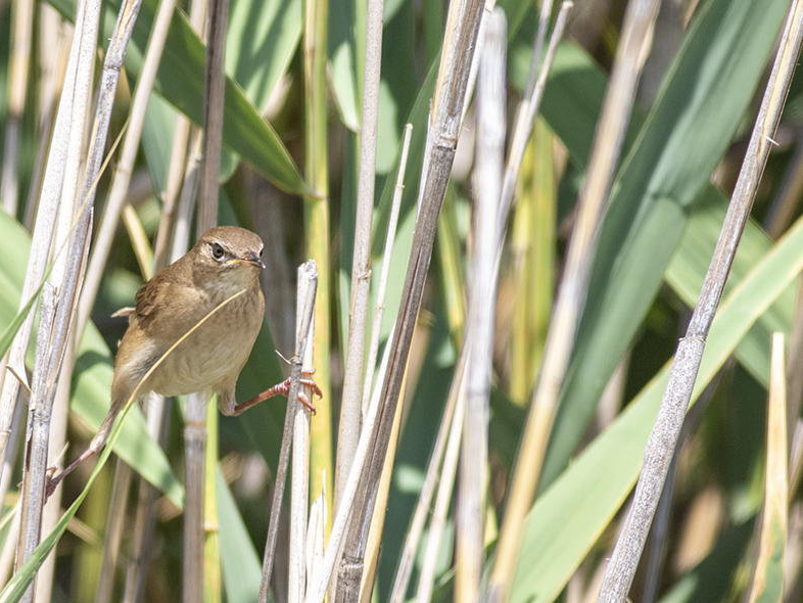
How far from the camera would you say the perched bird located at (202, 344) is (millimeters)?
419mm
